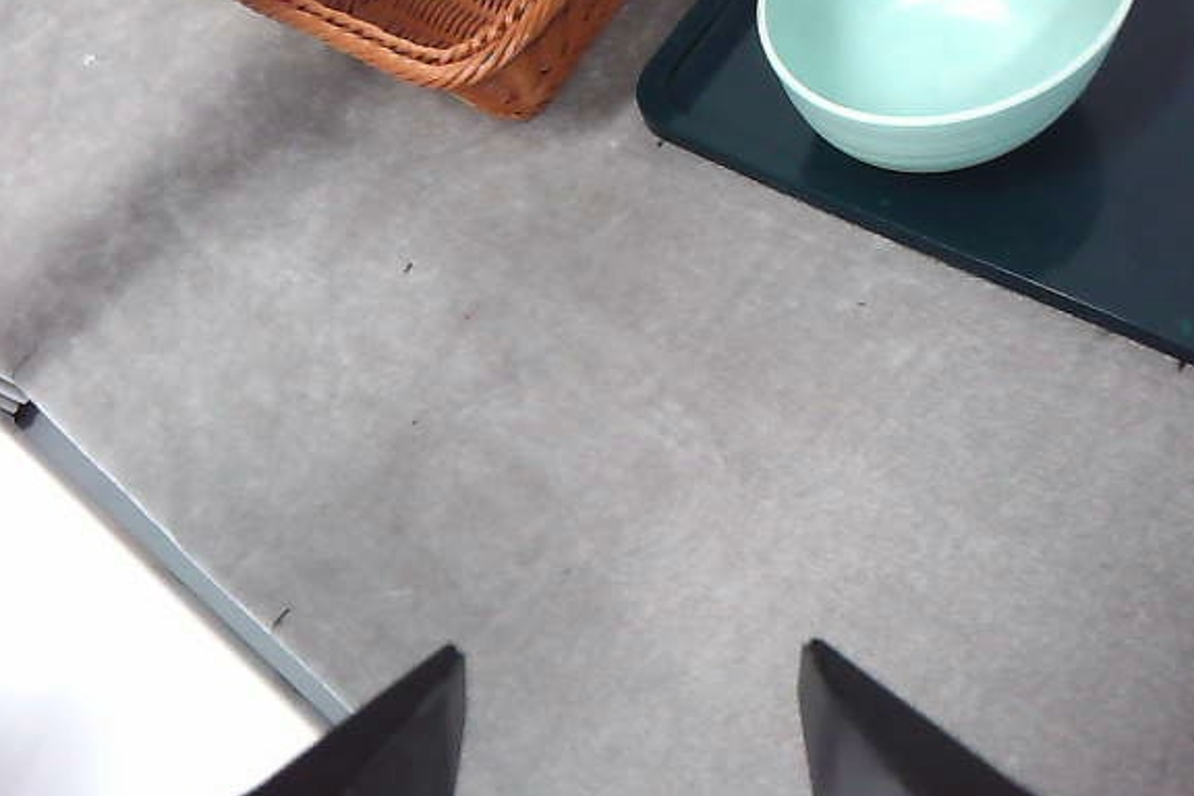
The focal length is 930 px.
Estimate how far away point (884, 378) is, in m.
0.325
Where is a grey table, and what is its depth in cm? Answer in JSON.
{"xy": [633, 475], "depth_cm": 33.9}
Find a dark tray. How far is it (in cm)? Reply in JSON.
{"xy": [1151, 226], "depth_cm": 31.3}
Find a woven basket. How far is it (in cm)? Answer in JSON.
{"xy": [448, 13], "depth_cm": 45.7}
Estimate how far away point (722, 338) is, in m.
0.350
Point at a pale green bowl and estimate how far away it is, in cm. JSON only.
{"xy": [944, 48], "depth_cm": 36.3}
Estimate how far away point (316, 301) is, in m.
0.422
